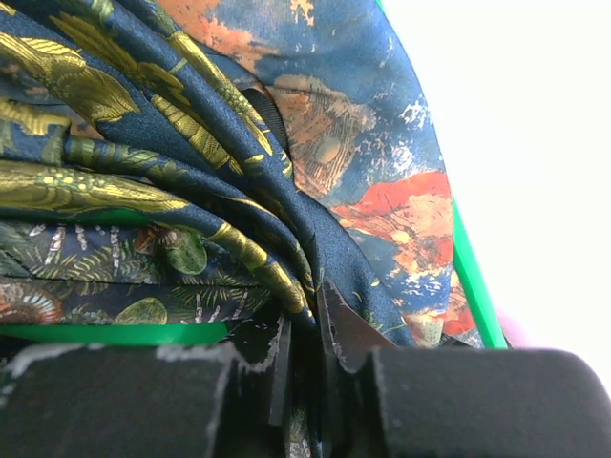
Between pixel (113, 183) and pixel (474, 300), the nearer to the camera turns out to be pixel (113, 183).
Looking through the camera, pixel (156, 307) is about 4.6 inches away.
The depth of pixel (109, 415) is 1.2 inches.
From where the picture was taken, pixel (189, 32) is about 4.6 inches away.
Of pixel (356, 316) and pixel (427, 322), nearest the camera position is pixel (356, 316).
